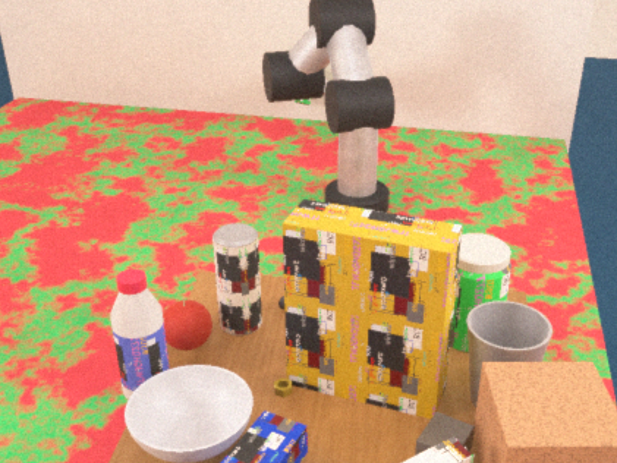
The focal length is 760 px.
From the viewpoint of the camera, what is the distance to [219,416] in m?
0.805

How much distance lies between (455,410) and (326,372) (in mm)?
146

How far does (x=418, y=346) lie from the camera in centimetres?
76.4

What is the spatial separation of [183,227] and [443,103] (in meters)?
0.624

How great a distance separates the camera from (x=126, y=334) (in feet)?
2.591

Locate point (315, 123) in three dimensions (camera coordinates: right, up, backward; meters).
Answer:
(0.016, 0.224, -1.576)

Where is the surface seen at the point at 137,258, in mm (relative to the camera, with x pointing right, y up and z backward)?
(-248, -39, -1105)

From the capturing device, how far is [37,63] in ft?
5.501

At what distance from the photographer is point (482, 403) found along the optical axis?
2.437 feet

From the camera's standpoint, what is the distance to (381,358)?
788mm

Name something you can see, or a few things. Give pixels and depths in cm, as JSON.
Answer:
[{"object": "box", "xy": [550, 441], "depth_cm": 64.7}]

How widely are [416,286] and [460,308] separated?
160 mm

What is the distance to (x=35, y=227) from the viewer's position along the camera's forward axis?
1190 millimetres

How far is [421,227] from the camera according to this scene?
0.743m

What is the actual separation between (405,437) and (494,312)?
0.167 meters
